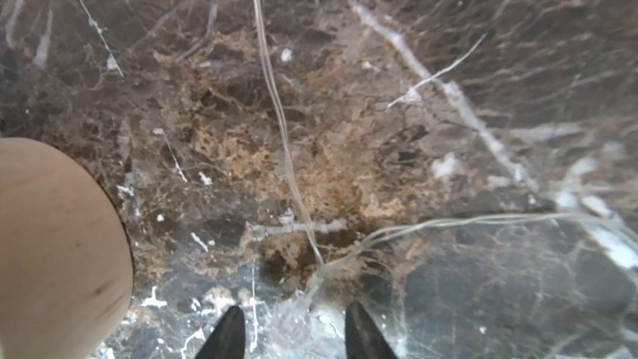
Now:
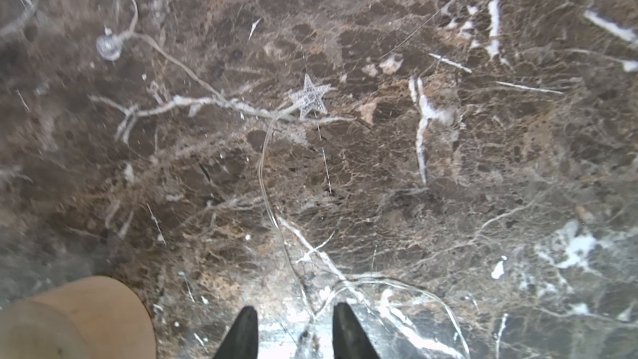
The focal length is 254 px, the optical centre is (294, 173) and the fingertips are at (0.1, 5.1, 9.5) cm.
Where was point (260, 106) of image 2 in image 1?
out of view
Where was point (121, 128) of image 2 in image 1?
out of view
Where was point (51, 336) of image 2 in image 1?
out of view
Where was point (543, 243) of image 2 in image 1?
out of view
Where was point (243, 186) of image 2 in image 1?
out of view
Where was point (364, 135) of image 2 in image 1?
out of view
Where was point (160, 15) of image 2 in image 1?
out of view
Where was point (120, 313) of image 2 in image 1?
[48, 193]
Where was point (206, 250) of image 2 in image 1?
[201, 86]
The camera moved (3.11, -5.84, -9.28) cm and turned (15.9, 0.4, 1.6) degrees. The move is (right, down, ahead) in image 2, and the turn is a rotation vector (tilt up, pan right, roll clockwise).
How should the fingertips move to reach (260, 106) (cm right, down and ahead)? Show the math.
Same point in image 1: out of view, so can't triangulate
Depth by eye ~ 19.8 cm
Right of the camera ~ -2.6 cm
Down from the camera ~ -4.8 cm
From the fingertips = (right, down, depth) - fingertips = (-2.6, -4.8, 19.8) - (0.1, 5.1, 9.5) = (-2.7, -9.9, 10.3) cm
Would closing now pinch that exact spot? no
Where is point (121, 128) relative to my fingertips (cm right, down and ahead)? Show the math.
Same point in image 1: out of view, so can't triangulate
Depth by eye ~ 21.7 cm
Right of the camera ~ -14.8 cm
Down from the camera ~ -3.6 cm
From the fingertips = (right, down, depth) - fingertips = (-14.8, -3.6, 21.7) - (0.1, 5.1, 9.5) = (-14.9, -8.7, 12.2) cm
Would closing now pinch that exact spot? no
